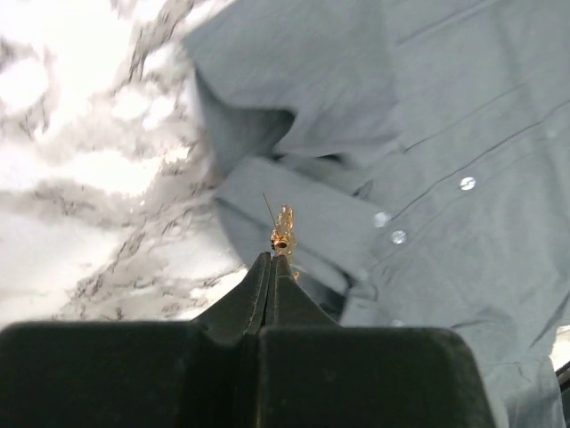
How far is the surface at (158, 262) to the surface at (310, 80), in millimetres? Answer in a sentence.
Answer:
Going straight from the surface at (158, 262) to the surface at (310, 80) covers 183 millimetres.
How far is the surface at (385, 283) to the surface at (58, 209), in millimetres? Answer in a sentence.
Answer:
Going straight from the surface at (385, 283) to the surface at (58, 209) covers 259 millimetres.
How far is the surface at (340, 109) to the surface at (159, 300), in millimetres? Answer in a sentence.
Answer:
Going straight from the surface at (340, 109) to the surface at (159, 300) covers 208 millimetres.
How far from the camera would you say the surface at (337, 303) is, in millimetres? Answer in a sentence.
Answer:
Measured from the camera, the surface at (337, 303) is 274 millimetres away.
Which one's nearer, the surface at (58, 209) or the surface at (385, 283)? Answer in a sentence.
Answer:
In this photo, of the surface at (58, 209) and the surface at (385, 283), the one closer to the camera is the surface at (58, 209).
